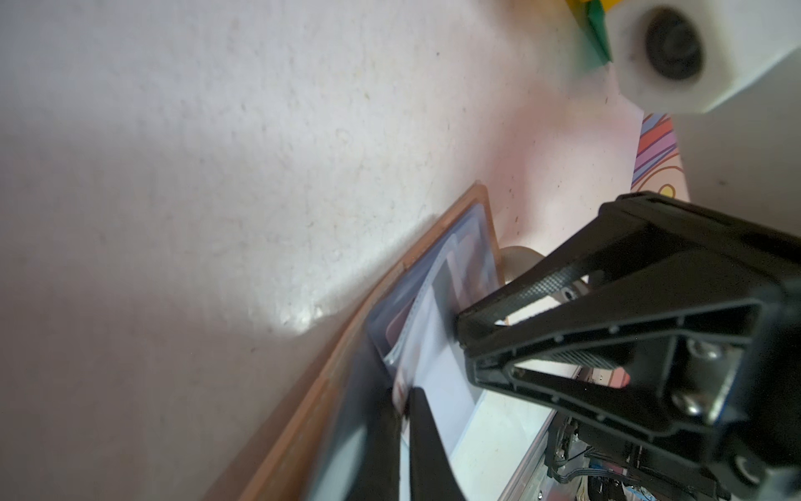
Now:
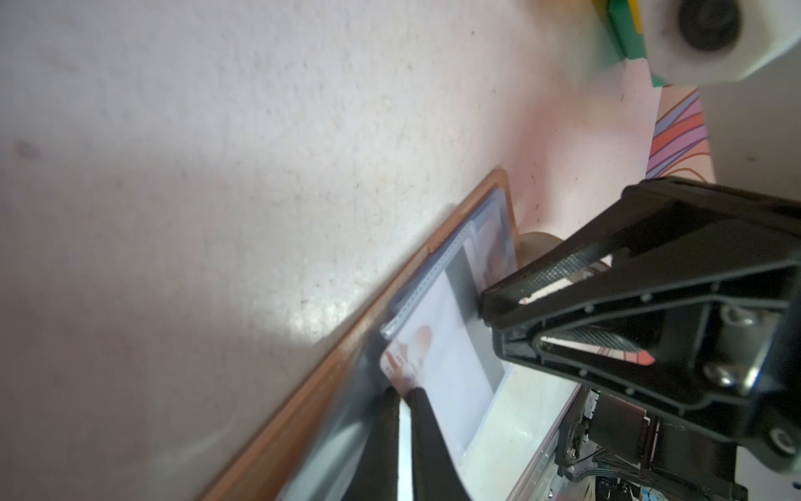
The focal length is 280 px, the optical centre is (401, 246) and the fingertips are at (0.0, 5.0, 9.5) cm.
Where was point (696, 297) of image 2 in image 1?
[661, 330]
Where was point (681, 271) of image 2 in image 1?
[647, 304]
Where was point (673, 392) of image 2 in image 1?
[642, 419]
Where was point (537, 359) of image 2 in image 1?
[510, 386]
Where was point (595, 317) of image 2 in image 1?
[565, 347]
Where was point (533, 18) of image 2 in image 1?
[505, 34]
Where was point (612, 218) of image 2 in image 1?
[586, 239]
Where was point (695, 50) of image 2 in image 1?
[663, 77]
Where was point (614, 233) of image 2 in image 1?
[588, 256]
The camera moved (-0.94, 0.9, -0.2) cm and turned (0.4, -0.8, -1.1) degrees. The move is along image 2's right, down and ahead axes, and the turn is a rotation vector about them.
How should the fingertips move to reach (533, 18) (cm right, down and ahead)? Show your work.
Same point in image 1: (505, 34)
Lens distortion: small
With the camera's turn undone = (505, 34) rotated by (-0.4, 0.8, 1.1) degrees = (513, 38)
Disparity in x = 513 - 533 = -20 px
Pixels from centre = 513 - 401 = 112 px
Depth = (focal length * move right - pixels from centre * move ahead) / disparity = (280 * (-0.94) - 112 * (-0.2)) / (-20) = (-263.2 - (-22.4)) / (-20) = -240.8 / (-20) = 12.0 cm
Right of the camera: about 5.7 cm
Down from the camera: about -9.1 cm
From the fingertips = (right, down, depth) - fingertips = (5.7, -9.1, 12.0) - (0.0, 5.0, 9.5) = (5.7, -14.1, 2.5) cm
Between the fingers? no
